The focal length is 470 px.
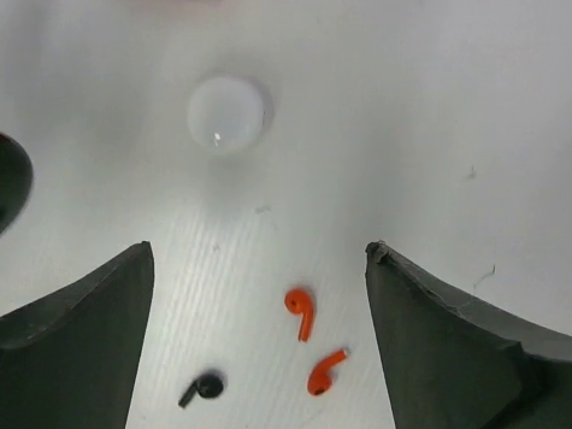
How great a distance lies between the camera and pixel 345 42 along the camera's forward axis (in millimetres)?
288

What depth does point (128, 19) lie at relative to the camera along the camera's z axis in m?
0.31

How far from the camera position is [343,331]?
28.9 centimetres

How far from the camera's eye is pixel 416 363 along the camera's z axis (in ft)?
0.34

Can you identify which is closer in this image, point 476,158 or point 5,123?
point 476,158

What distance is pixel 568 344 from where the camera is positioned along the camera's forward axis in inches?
2.96

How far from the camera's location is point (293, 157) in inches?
11.53

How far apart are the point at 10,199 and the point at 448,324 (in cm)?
14.1

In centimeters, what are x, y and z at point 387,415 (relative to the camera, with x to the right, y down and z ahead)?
(6.0, 11.9, 28.6)

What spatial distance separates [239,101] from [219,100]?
0.01 meters

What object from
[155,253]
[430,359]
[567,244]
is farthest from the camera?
[155,253]

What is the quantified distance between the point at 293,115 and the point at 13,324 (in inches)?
9.15

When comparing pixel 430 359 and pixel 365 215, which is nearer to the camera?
pixel 430 359

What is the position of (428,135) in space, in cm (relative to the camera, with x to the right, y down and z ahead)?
(8.4, -4.7, 28.2)

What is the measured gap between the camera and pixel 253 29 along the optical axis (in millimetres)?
296

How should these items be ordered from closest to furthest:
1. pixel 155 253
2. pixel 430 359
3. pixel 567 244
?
pixel 430 359, pixel 567 244, pixel 155 253

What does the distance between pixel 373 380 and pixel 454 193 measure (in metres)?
0.12

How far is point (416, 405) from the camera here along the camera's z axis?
10.5 centimetres

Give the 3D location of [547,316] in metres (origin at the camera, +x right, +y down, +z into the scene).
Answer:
(0.148, 0.058, 0.274)

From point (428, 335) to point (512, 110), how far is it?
0.732 ft

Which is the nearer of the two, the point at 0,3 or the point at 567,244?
the point at 567,244

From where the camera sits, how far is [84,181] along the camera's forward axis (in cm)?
31.2
